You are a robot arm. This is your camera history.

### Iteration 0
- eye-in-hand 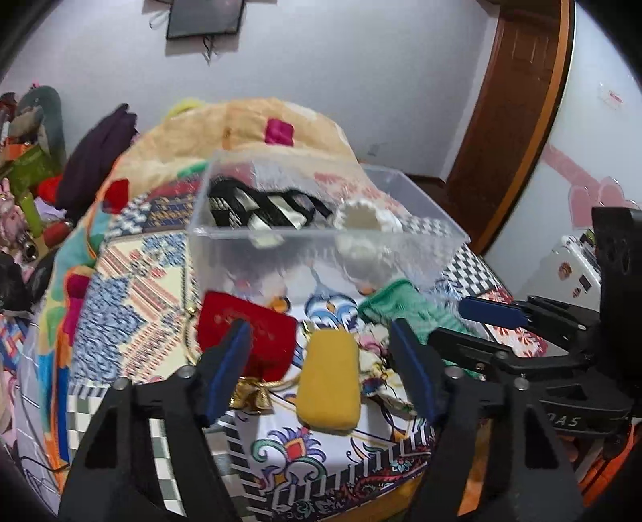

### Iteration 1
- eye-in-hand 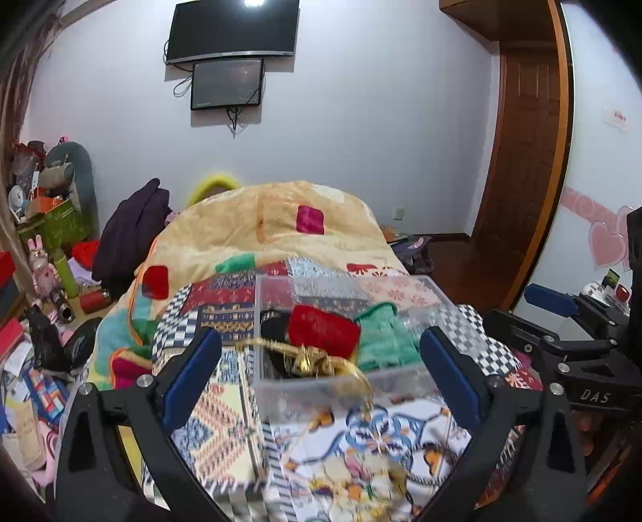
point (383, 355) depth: 22.8cm
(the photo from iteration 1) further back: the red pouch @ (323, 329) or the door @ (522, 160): The door
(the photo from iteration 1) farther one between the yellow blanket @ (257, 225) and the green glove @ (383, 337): The yellow blanket
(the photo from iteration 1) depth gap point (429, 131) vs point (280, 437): 132.2cm
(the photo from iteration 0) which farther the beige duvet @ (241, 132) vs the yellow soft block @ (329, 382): The beige duvet
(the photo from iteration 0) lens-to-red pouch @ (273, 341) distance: 16.1cm
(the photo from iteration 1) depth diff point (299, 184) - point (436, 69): -47.5cm
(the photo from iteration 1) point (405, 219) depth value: 186.8cm
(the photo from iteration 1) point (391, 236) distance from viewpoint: 149.9cm
